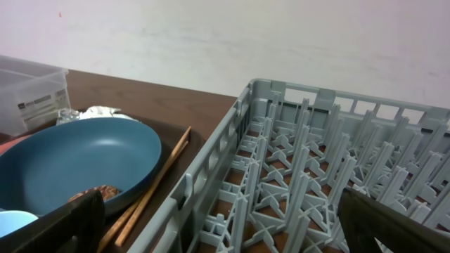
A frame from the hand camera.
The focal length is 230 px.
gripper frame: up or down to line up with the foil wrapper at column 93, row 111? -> You'd move down.
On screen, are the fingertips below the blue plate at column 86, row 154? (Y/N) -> Y.
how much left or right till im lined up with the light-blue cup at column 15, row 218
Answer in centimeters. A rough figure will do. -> For the light-blue cup at column 15, row 218: 17cm left.
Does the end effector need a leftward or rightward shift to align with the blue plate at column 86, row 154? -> Left for the blue plate at column 86, row 154.
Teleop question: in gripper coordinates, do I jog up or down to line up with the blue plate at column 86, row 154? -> Move the gripper down.
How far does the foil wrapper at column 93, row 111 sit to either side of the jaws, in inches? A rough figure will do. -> 10in left or so.
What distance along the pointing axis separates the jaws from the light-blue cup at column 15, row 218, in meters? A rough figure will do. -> 0.06m ahead.
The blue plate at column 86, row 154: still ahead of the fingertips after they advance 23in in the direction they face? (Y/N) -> N
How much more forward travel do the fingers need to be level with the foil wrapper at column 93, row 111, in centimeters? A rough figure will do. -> Estimated 34cm.
